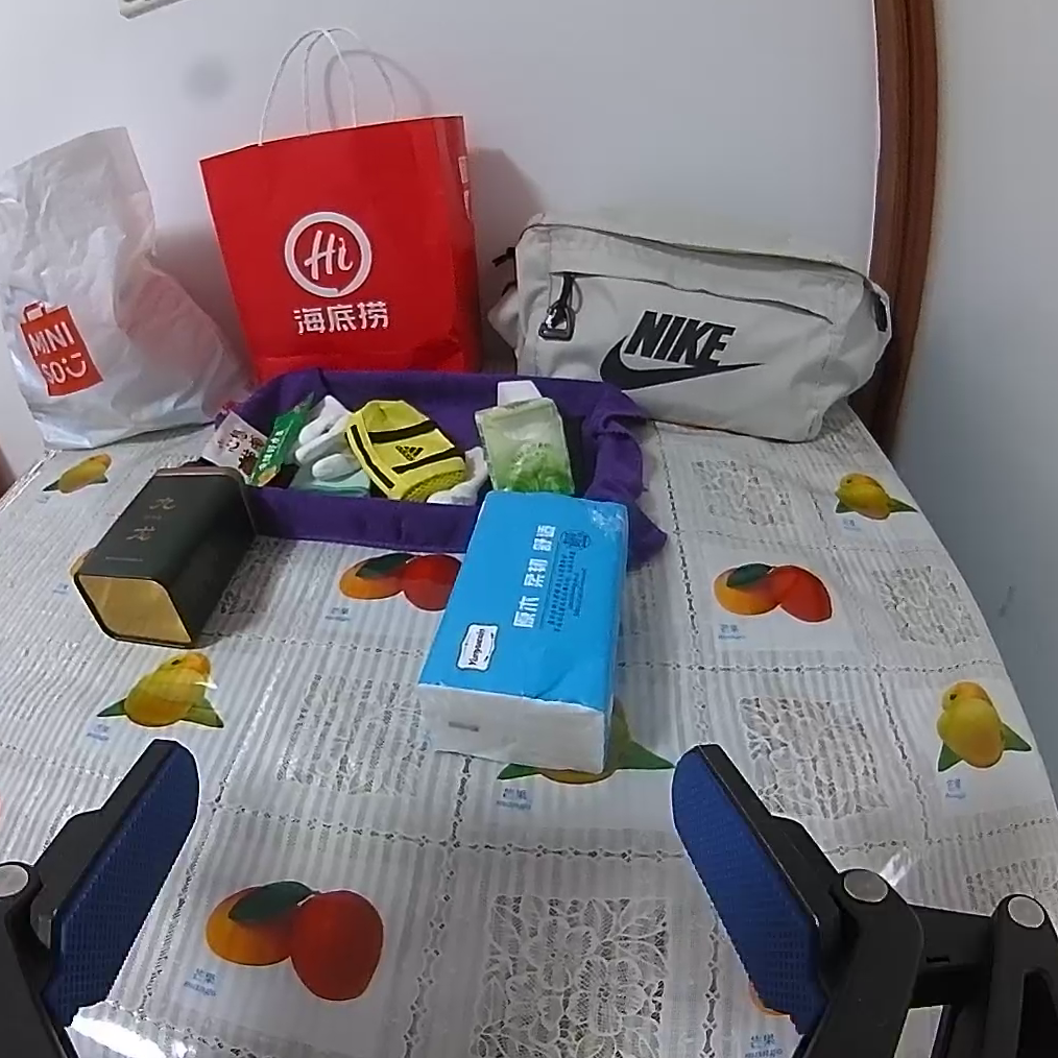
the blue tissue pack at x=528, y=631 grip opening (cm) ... 8.7
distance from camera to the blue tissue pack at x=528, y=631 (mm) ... 301
